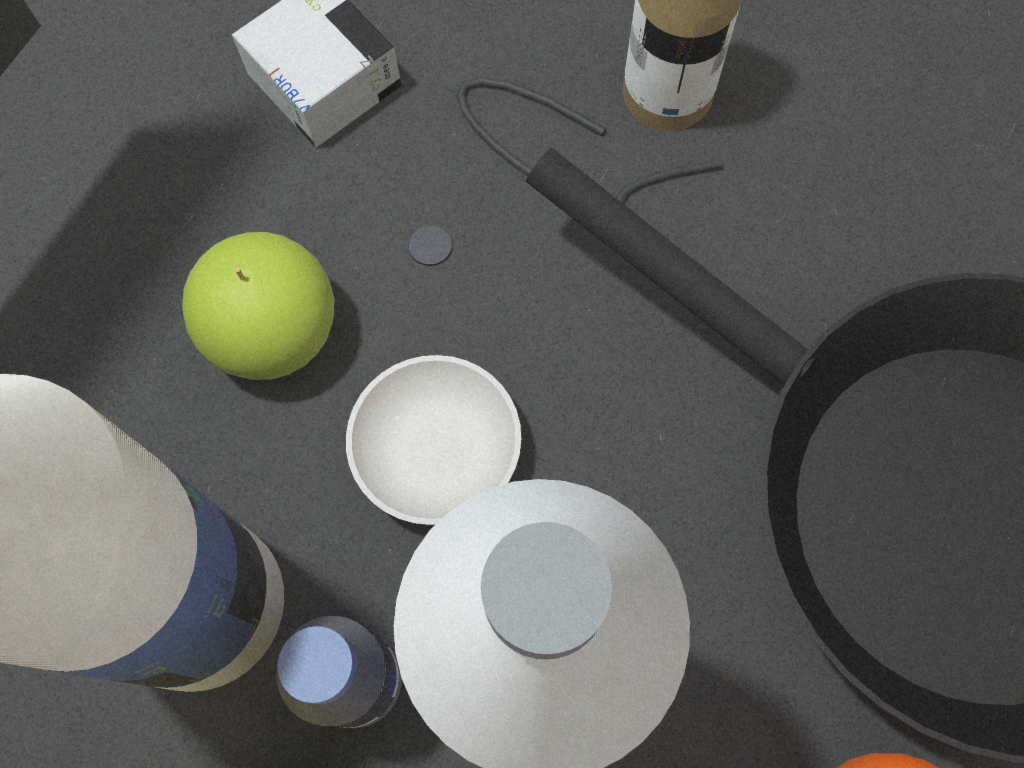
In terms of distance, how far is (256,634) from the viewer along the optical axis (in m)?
0.516

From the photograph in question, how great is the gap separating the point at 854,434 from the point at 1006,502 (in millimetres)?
84

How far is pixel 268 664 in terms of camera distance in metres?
0.545

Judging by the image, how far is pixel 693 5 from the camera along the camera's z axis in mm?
537

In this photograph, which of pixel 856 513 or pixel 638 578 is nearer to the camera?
pixel 638 578

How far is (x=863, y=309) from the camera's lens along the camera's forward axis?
0.554 meters

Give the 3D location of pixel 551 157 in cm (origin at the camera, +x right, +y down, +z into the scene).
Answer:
(2.0, -11.5, 55.0)

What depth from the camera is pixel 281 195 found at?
629 millimetres

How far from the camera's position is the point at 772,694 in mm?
537

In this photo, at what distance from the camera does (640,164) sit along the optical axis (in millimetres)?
633

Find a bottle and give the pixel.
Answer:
(541, 628)

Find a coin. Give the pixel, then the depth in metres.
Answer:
(430,245), 0.616 metres

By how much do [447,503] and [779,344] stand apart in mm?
188

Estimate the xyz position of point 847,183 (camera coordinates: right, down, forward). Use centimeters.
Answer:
(19.4, -11.6, 62.7)

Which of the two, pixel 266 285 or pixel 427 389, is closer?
pixel 266 285

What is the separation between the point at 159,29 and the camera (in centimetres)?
66.7

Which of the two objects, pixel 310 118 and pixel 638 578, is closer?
pixel 638 578

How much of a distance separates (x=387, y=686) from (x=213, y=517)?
115mm

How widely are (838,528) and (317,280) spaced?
0.297 metres
